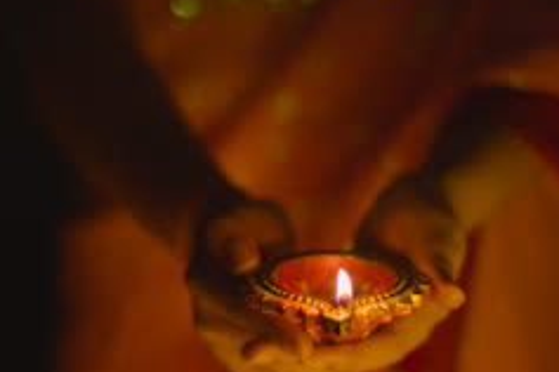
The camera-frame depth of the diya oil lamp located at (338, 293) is 75 centimeters.
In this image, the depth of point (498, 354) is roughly 93 centimeters.
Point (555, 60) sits 85 centimeters from the camera.
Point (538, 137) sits 85 centimeters from the camera.
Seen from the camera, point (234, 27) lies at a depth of 94 centimeters.
